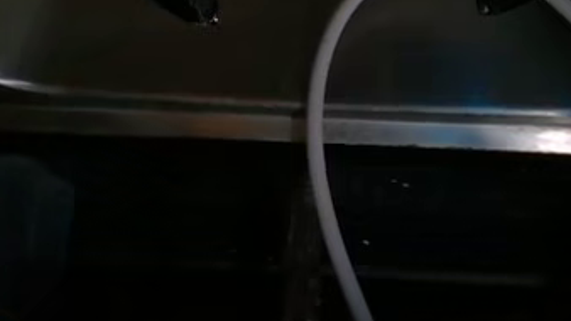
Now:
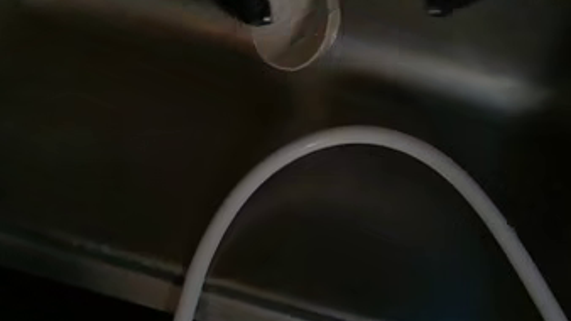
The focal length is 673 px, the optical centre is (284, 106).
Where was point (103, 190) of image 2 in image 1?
[210, 53]
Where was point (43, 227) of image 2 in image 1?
[169, 95]
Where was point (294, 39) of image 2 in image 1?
out of view
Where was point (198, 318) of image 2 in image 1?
[322, 140]
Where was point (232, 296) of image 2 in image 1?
[343, 116]
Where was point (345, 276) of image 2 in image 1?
[437, 78]
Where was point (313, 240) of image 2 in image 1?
[402, 56]
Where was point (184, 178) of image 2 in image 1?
[277, 27]
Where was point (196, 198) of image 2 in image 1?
[293, 42]
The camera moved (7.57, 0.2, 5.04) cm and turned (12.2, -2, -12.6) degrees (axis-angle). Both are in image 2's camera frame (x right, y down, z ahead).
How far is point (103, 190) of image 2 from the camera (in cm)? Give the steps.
Same point in image 1: (210, 53)
Lens distortion: small
Corrected for the turn = (210, 53) rotated by (-12.2, 2, 12.6) degrees = (231, 183)
Disparity in x = 231 − 103 = 128 px
Pixels from centre = 231 − 284 = -53 px
Depth = (focal length × move right − pixels from centre × move ahead) / disparity = (673 × 7.57 − (-53) × 5.04) / 128 = (5094.61 − (-267.12)) / 128 = 5361.73 / 128 = 41.9 cm
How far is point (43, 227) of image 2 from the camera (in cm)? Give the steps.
Same point in image 1: (169, 95)
Lens distortion: small
Corrected for the turn = (169, 95) rotated by (-12.2, 2, 12.6) degrees = (181, 216)
Disparity in x = 181 − 43 = 138 px
Pixels from centre = 181 − 284 = -103 px
Depth = (focal length × move right − pixels from centre × move ahead) / disparity = (673 × 7.57 − (-103) × 5.04) / 138 = (5094.61 − (-519.12)) / 138 = 5613.73 / 138 = 40.7 cm
